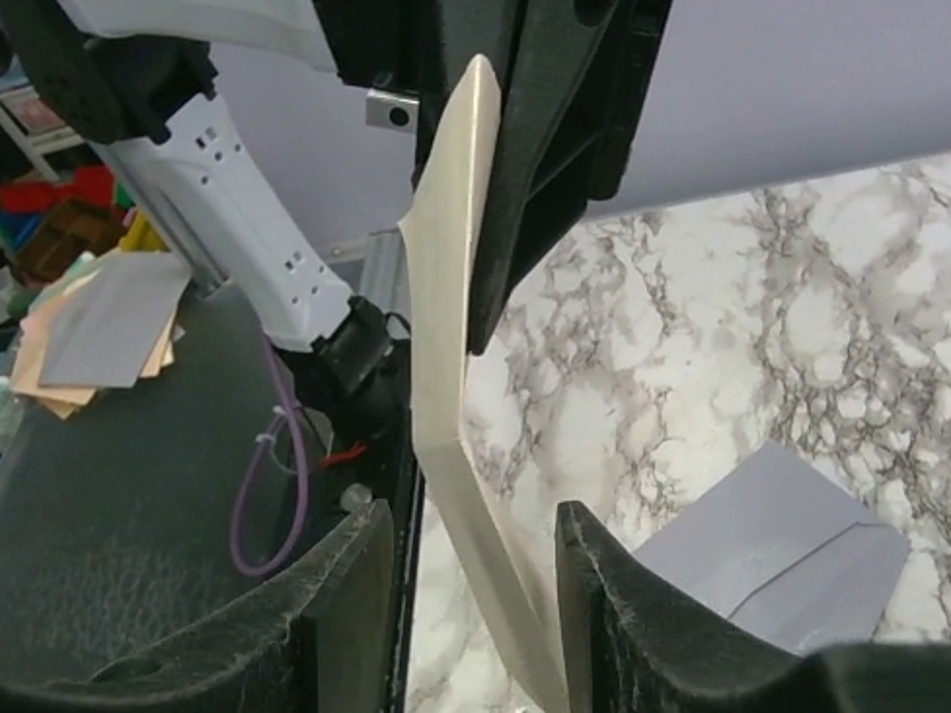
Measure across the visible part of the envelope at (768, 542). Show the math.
Real span ≈ 14.8 cm
Edge pixels: (702, 498), (880, 617)
Span in pixels = √((880 - 702)² + (617 - 498)²) = 214 px
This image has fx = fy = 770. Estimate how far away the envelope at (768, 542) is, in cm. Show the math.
Distance = focal length · real span / span in pixels = 770 · 14.8 / 214 = 53.3 cm
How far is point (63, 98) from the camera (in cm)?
44.3
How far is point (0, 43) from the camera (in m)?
2.303
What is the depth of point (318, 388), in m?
0.634
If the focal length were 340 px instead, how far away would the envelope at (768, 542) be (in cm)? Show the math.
Distance = focal length · real span / span in pixels = 340 · 14.8 / 214 = 23.5 cm
